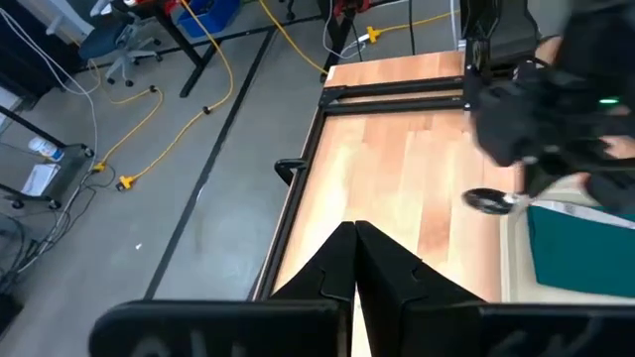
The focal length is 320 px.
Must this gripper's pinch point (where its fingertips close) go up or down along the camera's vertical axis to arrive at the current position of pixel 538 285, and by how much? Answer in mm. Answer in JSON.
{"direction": "down", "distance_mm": 123}

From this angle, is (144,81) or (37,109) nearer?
(144,81)

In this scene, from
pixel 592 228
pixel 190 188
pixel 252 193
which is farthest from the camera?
pixel 190 188

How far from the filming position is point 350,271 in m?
0.073

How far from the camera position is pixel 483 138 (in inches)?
11.37

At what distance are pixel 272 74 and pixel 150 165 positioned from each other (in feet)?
3.745

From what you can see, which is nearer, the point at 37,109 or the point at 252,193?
the point at 252,193

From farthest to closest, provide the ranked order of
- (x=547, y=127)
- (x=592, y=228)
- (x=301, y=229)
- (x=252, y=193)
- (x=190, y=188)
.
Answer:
(x=190, y=188)
(x=252, y=193)
(x=301, y=229)
(x=592, y=228)
(x=547, y=127)

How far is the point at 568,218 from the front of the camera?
0.460 m

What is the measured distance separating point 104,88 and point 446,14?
3393mm

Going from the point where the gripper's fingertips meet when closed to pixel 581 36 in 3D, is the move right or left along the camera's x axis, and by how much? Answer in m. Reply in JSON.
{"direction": "right", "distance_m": 0.170}

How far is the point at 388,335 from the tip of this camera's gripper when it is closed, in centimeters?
4.6

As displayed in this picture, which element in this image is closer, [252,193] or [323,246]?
[323,246]

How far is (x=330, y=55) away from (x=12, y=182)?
111.63 inches

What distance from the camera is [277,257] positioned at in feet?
2.013

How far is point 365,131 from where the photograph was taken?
704mm

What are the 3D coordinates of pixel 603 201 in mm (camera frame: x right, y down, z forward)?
(228, 16, 256)

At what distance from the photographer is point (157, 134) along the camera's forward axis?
8.457ft

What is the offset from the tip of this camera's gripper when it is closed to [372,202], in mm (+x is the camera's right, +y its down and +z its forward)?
(88, 21, 497)

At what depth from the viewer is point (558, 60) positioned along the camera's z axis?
0.805 ft

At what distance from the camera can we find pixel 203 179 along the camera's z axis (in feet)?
6.870

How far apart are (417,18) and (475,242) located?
2.071m

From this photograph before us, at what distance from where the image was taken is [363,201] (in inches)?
24.22

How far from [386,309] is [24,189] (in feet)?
11.281

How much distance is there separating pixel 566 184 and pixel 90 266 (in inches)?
97.62

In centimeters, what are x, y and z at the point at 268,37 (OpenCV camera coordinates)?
(-45.2, -125.5, 277.4)

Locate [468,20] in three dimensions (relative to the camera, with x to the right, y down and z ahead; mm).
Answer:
(338, -368, 725)
